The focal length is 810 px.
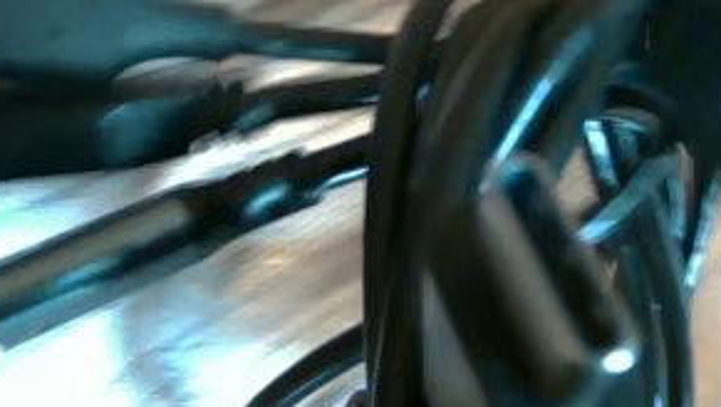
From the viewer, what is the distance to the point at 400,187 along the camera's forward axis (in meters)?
0.083

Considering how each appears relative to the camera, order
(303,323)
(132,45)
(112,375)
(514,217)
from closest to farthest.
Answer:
(514,217) → (132,45) → (112,375) → (303,323)

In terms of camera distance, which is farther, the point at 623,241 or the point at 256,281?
the point at 256,281

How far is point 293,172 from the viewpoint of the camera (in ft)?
0.396

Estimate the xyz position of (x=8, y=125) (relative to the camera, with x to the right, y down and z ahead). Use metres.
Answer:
(-0.040, -0.009, 0.097)

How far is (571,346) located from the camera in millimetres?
64

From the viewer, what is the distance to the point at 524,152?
0.264ft

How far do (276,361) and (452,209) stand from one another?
86mm

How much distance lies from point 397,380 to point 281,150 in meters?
0.057

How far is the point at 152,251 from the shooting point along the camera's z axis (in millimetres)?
111

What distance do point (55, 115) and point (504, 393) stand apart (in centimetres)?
6.3

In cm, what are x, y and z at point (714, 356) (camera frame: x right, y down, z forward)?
(13.8, 5.9, 30.3)

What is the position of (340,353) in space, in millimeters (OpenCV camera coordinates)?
(-3, 28, 156)

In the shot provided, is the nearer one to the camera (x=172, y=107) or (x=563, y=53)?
(x=563, y=53)

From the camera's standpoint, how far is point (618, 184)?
0.107 metres

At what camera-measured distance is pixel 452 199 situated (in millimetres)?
77

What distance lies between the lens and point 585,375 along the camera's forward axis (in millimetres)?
63

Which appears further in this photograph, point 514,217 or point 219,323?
point 219,323

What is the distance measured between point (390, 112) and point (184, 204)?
40mm

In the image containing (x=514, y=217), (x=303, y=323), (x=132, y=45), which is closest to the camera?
(x=514, y=217)

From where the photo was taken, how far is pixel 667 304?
0.115 m

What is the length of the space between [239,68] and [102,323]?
44mm

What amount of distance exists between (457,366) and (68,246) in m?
0.061
